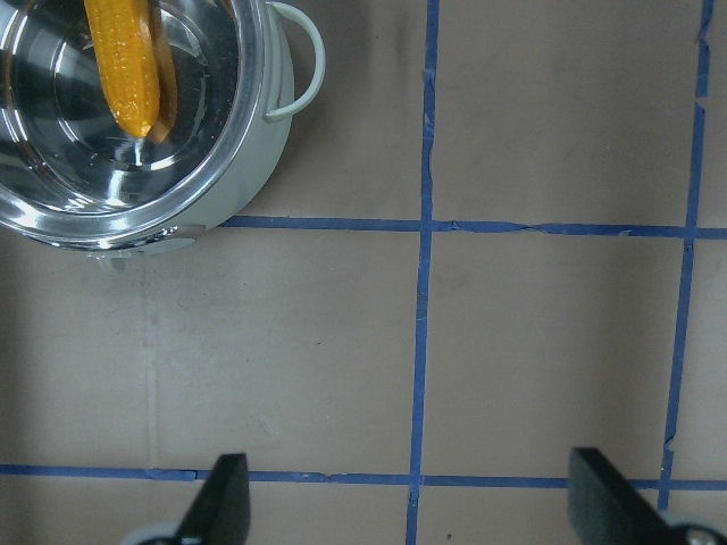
How distant is the corn at pixel (117, 22) from the gripper fingertips? Answer in centimetres.
Answer:
Roughly 36.1 cm
